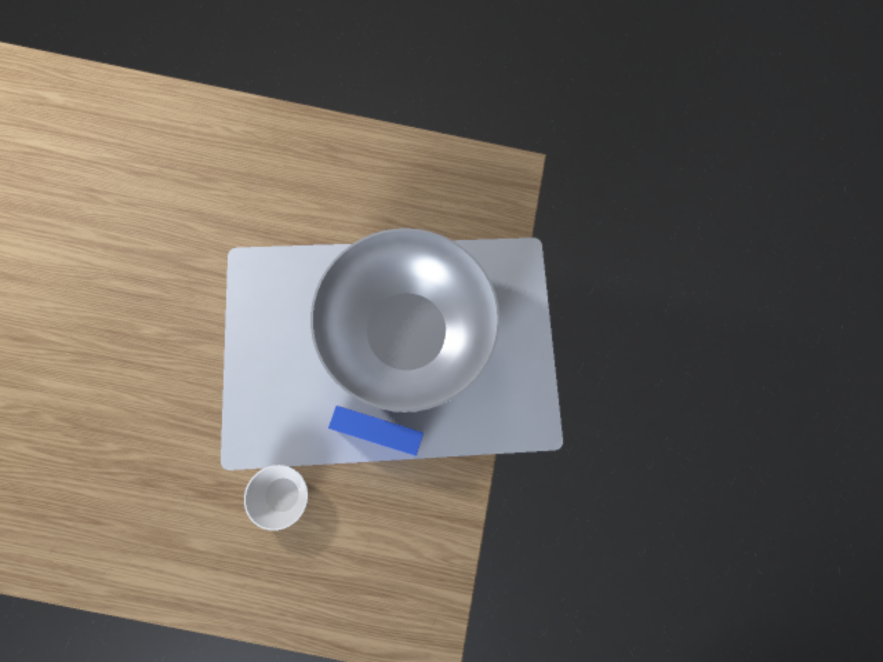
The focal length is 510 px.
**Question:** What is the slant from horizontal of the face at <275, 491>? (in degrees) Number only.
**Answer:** 1

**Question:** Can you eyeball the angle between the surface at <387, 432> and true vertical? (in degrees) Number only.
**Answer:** 90

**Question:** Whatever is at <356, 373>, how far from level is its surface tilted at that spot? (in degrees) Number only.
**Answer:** 44

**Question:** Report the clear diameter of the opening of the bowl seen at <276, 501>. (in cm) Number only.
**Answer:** 7.6

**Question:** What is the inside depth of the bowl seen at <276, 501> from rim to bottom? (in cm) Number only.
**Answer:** 3.2

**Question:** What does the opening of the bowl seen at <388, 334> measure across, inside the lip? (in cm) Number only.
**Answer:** 23.8

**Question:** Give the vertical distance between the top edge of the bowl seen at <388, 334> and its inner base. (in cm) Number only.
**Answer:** 8.8

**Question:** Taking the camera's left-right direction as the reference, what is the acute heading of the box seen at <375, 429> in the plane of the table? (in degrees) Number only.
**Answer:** 17

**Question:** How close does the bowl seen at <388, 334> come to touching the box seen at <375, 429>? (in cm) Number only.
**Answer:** 1.4

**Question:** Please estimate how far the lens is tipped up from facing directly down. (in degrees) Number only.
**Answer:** 13

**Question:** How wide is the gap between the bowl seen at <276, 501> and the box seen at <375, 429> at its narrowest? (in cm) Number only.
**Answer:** 6.9

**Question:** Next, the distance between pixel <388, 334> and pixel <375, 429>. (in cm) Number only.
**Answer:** 14.9

